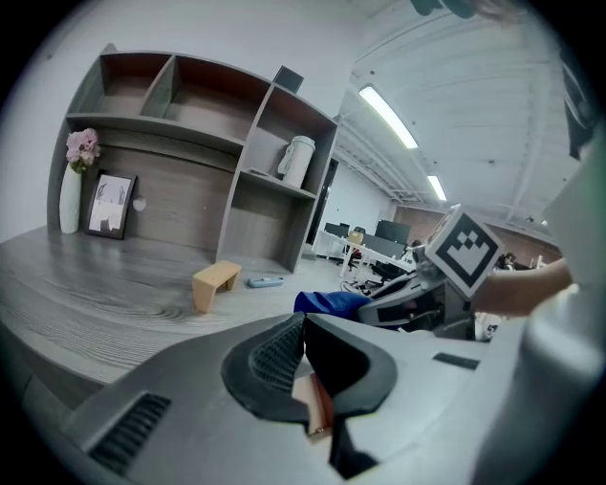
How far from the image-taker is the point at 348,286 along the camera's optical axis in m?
2.35

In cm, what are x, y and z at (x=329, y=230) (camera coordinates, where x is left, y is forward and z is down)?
(-63.9, 346.3, -30.3)

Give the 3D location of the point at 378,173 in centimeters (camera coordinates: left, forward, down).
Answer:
(-210.8, 357.2, -193.7)

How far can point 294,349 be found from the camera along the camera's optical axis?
0.280 ft

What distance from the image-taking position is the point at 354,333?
0.227ft

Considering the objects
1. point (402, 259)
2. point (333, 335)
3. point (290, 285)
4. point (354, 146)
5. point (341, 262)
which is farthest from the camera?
point (341, 262)

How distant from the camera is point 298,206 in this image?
1.763 feet

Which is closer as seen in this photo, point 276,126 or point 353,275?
point 276,126

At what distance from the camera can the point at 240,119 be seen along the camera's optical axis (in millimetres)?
376

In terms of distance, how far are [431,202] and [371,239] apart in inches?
132.64

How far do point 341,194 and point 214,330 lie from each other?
4.01 m

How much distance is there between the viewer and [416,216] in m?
4.15

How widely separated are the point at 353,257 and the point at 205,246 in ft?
11.84

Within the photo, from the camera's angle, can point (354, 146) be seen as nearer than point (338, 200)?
Yes

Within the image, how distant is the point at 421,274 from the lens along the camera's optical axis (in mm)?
143

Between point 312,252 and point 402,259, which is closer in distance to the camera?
point 402,259

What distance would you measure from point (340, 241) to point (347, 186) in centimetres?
176.8

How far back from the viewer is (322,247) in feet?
12.87

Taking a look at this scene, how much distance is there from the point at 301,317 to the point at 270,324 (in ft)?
0.09

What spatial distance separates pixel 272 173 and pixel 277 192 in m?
0.07

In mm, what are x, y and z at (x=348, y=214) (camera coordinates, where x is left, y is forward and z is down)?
(-1301, 3992, -796)

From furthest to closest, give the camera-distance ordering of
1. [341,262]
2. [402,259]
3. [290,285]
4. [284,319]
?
[341,262] > [402,259] > [290,285] > [284,319]

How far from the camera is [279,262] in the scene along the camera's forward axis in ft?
1.86
